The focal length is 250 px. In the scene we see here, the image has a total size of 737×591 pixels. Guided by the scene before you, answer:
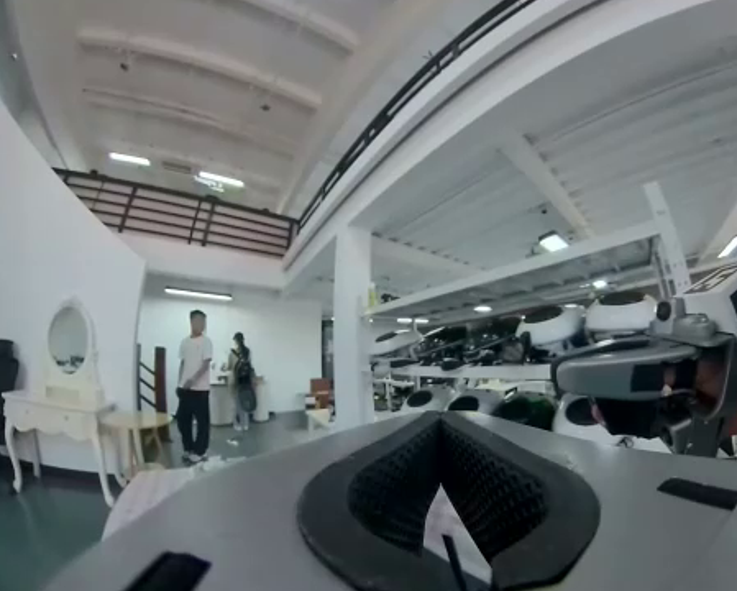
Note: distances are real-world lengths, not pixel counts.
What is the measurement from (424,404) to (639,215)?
3226 millimetres

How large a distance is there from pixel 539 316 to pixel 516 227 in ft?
6.953

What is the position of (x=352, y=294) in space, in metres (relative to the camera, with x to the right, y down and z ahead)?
(-0.139, -0.007, 2.129)

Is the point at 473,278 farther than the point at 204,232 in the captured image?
No

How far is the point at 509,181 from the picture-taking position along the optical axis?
1782 millimetres

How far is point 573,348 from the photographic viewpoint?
29.01 inches

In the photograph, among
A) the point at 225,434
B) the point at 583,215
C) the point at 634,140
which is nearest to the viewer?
the point at 634,140

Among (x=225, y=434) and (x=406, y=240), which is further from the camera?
(x=225, y=434)

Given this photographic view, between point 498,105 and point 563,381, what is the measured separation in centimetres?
138.8

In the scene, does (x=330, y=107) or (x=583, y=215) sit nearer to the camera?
(x=583, y=215)

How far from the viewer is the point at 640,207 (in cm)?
160.2

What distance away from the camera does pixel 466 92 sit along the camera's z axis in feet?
3.653

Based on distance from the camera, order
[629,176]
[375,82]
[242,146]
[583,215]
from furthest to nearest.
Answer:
[242,146] > [375,82] > [583,215] > [629,176]

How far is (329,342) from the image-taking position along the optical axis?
6.070 m

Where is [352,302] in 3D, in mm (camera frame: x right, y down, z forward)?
(-138, 61, 2110)

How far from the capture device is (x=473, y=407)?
116.1 cm

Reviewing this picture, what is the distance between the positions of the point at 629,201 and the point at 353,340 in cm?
312.0

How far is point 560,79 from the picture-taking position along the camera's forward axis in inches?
27.95

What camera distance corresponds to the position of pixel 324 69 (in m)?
3.936

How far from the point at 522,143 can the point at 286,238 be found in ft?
13.588

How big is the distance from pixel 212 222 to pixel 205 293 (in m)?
1.236

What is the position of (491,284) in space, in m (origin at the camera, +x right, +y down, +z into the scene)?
(0.599, -0.052, 1.118)

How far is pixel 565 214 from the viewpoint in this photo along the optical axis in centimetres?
175.5
